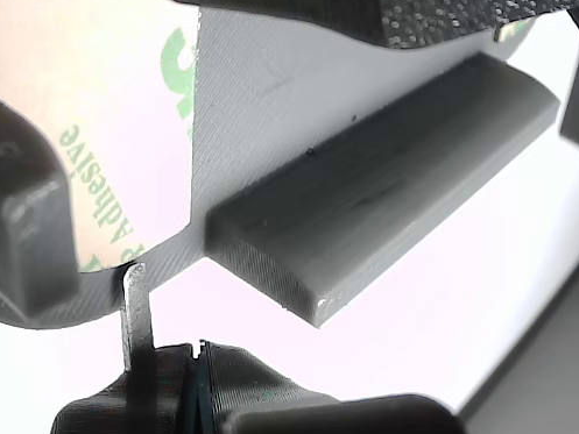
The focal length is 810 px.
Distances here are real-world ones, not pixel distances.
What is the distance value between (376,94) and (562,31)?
0.304 metres

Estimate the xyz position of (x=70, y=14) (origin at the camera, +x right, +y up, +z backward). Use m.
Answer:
(-0.022, 0.021, -0.077)

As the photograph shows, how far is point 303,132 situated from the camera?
12.7 centimetres

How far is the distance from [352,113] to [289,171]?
19 millimetres

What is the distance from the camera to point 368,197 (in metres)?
0.125

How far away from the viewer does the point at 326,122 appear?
0.132 meters

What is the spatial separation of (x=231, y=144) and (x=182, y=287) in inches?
4.20

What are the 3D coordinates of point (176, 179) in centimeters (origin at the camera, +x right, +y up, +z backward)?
(-1.5, 0.5, -10.4)

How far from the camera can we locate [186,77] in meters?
0.096

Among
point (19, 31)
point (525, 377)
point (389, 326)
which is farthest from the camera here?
point (525, 377)

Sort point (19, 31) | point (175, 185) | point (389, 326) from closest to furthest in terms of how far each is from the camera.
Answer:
point (19, 31), point (175, 185), point (389, 326)

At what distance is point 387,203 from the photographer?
124mm

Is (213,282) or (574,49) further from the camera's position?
(574,49)

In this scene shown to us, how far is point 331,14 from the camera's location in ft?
0.211

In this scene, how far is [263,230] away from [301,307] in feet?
0.040

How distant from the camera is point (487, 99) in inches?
6.11

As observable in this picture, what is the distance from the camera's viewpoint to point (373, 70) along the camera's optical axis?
0.136 meters

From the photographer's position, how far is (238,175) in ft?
0.386

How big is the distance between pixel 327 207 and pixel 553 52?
1.079ft

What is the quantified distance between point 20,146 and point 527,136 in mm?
118

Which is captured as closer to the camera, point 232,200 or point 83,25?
point 83,25

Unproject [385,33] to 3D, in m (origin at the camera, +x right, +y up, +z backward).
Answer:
(0.008, 0.015, -0.065)

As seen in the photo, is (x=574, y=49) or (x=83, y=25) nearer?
(x=83, y=25)
